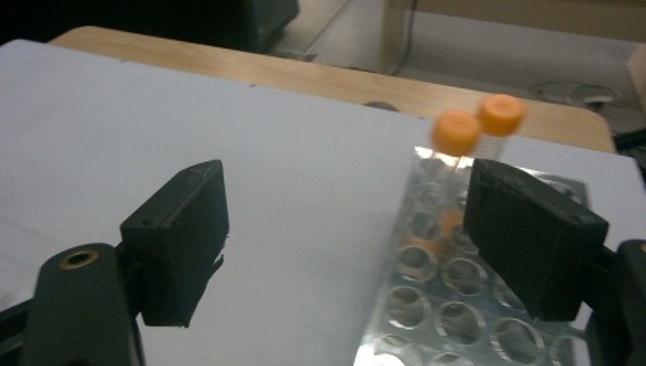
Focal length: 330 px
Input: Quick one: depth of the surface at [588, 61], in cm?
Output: 173 cm
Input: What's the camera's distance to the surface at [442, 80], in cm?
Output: 163 cm
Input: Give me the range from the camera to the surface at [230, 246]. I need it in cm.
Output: 26 cm
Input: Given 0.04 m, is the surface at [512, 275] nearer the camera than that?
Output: No
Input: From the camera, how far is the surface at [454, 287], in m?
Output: 0.16 m
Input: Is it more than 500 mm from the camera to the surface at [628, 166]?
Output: No
